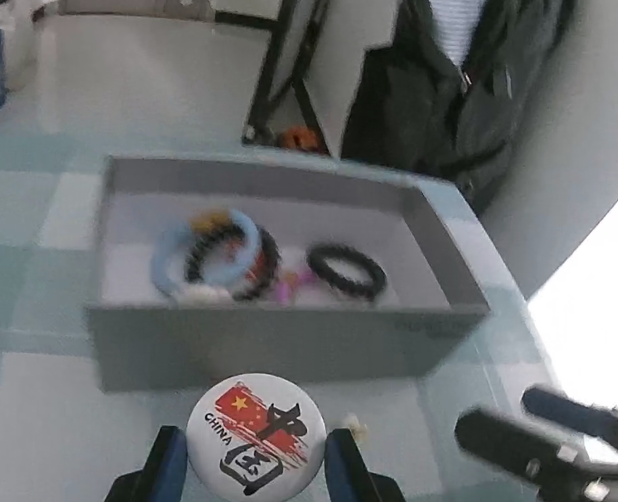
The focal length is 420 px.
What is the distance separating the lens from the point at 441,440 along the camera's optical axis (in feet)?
0.66

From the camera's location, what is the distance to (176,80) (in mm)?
1371

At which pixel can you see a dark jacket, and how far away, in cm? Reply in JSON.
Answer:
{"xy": [477, 74], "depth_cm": 40.8}

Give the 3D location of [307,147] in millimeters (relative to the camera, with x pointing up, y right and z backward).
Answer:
(291, 1, -1149)

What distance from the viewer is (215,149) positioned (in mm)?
329

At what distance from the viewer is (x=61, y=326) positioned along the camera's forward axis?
176 mm

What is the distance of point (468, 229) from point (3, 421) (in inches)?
14.74

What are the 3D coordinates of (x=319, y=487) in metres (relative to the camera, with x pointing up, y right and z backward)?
(-0.103, 0.007, -0.162)

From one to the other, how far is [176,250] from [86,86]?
4.280ft

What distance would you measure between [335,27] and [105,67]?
834 mm

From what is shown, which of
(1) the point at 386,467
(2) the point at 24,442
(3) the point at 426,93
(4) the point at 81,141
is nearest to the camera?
(2) the point at 24,442

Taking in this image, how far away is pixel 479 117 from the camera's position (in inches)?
17.20

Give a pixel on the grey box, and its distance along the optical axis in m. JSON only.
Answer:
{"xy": [288, 345], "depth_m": 0.167}

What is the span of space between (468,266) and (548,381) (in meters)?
0.14

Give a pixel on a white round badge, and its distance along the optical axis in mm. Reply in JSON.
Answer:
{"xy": [257, 443], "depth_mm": 110}

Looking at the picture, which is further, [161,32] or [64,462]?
[161,32]

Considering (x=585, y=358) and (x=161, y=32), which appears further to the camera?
(x=161, y=32)

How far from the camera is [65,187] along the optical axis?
246mm

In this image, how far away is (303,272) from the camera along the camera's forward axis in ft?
0.80

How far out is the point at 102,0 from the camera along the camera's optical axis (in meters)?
1.81

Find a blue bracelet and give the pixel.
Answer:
(180,260)
